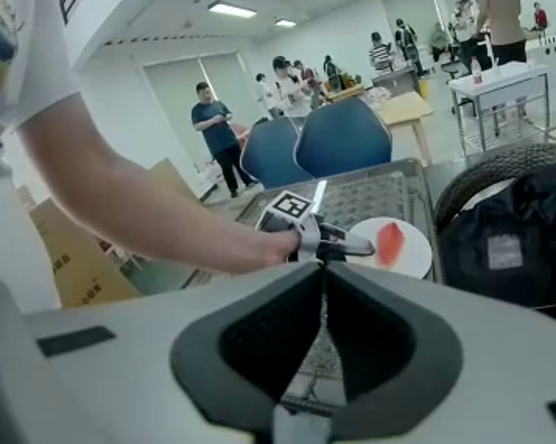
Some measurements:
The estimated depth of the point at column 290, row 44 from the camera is 15.1 ft.
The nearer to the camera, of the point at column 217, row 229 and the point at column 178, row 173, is the point at column 217, row 229.
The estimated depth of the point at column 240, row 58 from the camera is 16.5 ft.
